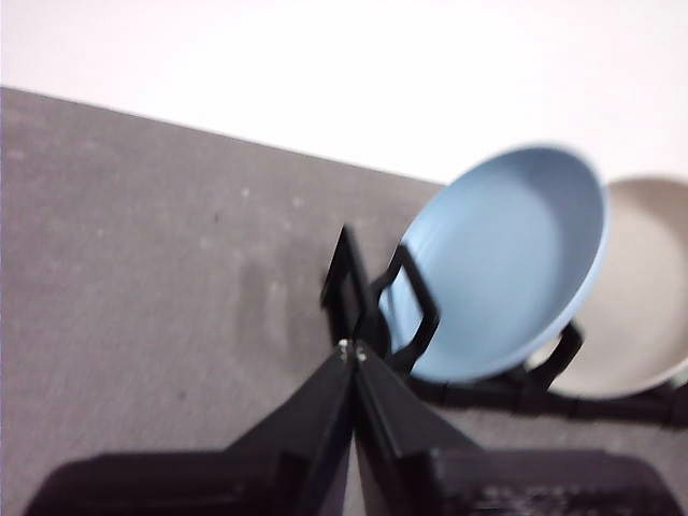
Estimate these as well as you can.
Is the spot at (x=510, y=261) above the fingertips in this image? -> yes
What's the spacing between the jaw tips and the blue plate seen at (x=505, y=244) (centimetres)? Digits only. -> 29.1
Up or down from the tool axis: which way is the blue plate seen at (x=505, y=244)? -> down
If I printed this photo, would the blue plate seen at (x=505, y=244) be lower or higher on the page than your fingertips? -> higher
